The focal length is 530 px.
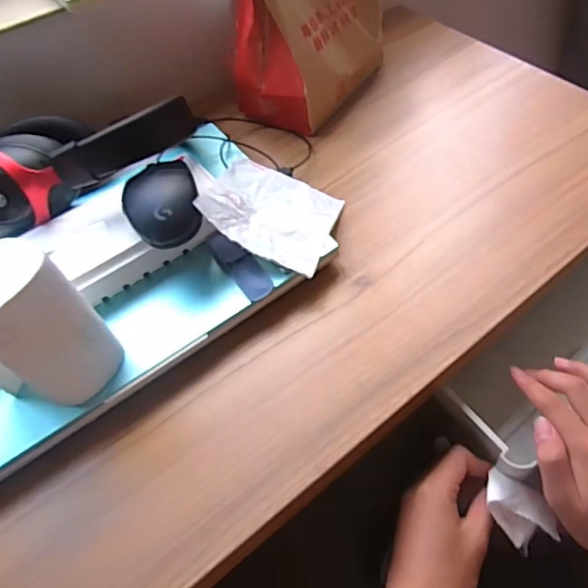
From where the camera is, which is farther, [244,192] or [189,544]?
[244,192]

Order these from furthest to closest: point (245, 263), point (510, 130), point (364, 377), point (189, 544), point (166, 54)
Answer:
1. point (166, 54)
2. point (510, 130)
3. point (245, 263)
4. point (364, 377)
5. point (189, 544)

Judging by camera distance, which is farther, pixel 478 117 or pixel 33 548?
pixel 478 117

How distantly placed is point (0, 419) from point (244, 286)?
0.652 feet

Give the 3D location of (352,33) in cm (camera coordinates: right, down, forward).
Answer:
(7.0, -31.4, 59.5)

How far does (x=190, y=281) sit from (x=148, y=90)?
29.8cm

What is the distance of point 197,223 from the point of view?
45.0cm

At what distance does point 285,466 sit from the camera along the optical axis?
400mm

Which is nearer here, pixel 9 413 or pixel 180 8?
pixel 9 413

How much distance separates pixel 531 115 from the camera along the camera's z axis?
55.5 cm

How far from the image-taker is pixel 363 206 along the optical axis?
0.525 meters

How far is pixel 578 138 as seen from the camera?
20.20 inches

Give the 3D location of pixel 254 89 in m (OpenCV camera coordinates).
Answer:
(-0.043, -0.233, 0.584)

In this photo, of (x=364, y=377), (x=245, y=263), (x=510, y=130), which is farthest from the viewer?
(x=510, y=130)

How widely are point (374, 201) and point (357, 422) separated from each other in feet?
0.749

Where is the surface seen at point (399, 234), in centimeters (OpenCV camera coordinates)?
(10.3, -5.9, 49.9)

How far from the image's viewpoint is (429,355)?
422 millimetres

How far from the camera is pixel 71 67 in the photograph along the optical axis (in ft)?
1.960

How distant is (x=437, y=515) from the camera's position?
1.322 feet

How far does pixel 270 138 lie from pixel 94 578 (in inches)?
17.42

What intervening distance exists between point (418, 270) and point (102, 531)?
0.306 meters

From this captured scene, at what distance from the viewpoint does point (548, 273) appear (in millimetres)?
442

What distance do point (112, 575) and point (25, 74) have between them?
0.490 m
